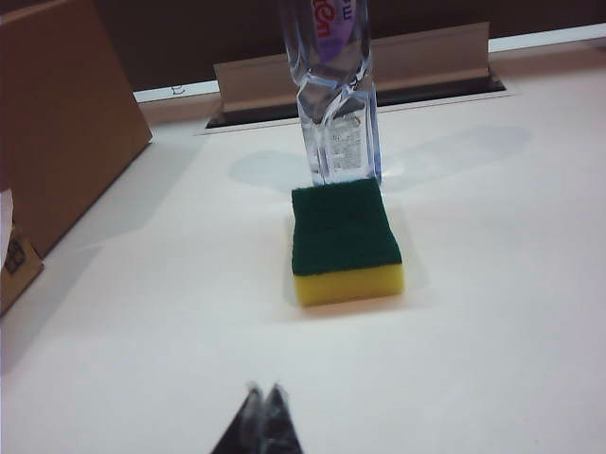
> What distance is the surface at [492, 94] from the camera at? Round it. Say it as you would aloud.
Fifty centimetres
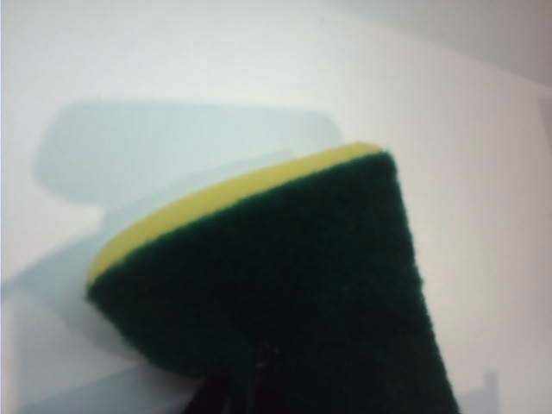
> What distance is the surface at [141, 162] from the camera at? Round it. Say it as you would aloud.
Nine centimetres
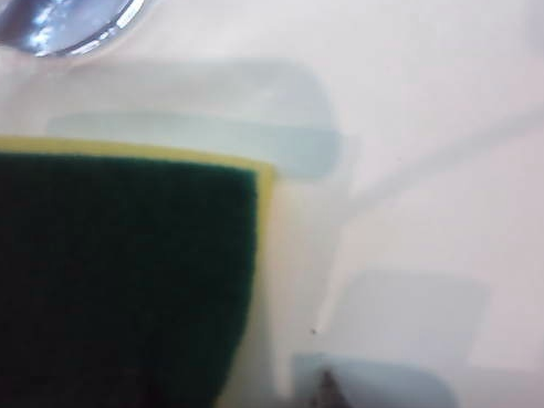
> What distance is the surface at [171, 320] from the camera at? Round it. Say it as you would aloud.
Eleven centimetres
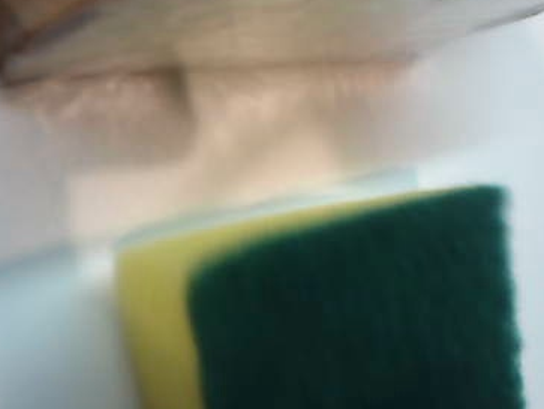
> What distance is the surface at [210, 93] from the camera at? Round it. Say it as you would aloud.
Thirteen centimetres
